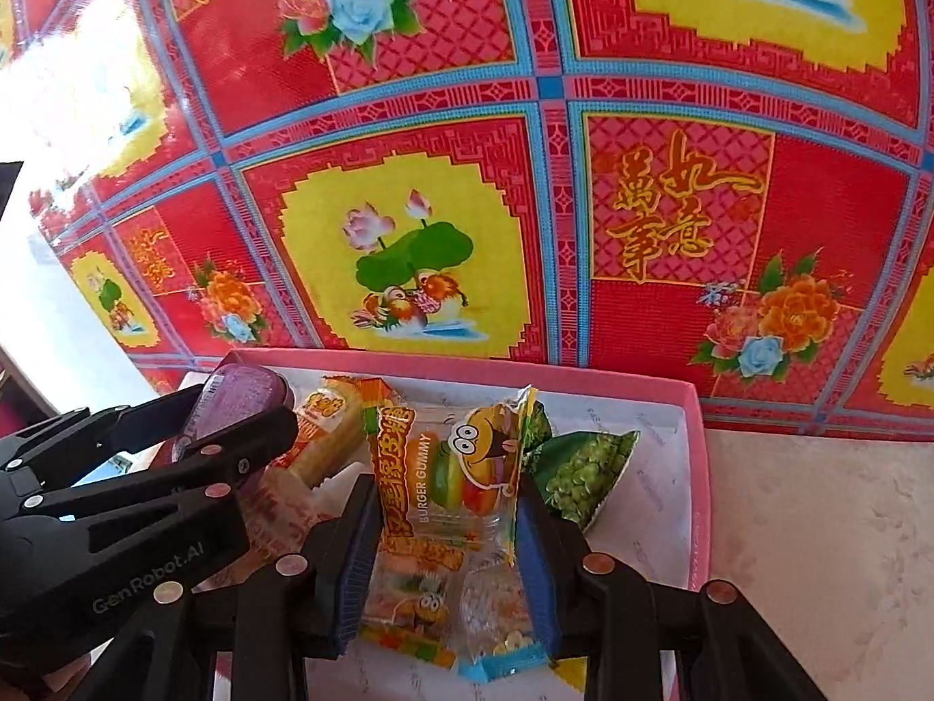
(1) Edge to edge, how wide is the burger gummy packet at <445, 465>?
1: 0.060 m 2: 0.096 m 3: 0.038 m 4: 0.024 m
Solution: 3
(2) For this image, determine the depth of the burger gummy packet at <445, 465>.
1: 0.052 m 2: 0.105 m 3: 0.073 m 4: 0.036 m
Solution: 2
